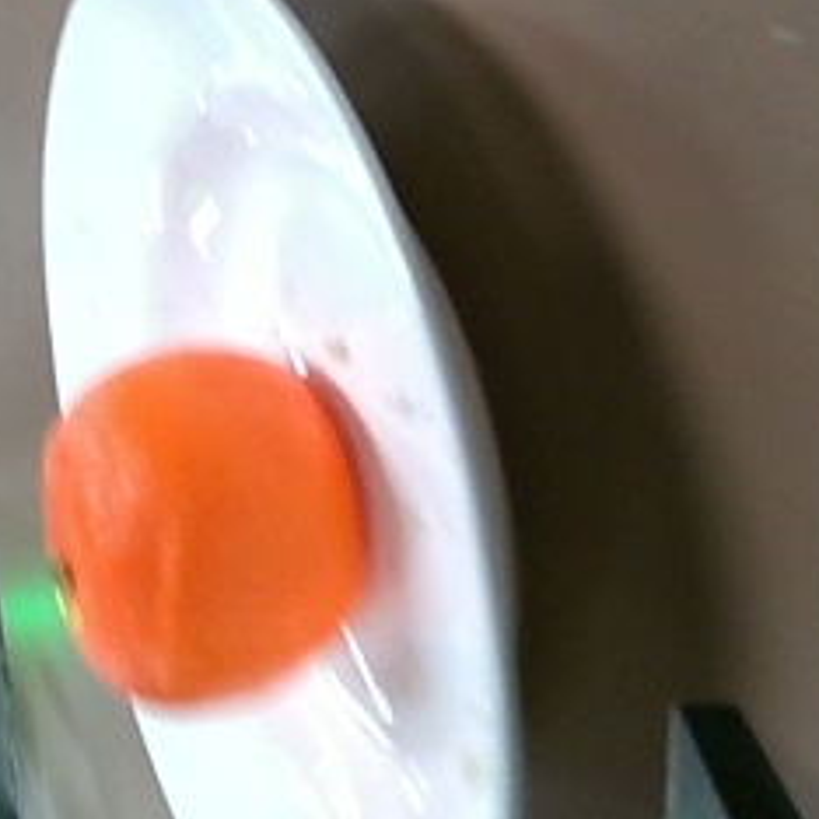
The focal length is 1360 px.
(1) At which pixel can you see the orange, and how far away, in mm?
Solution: 208,526, 243 millimetres
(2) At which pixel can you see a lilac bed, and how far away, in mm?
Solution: There isn't a lilac bed in this view.
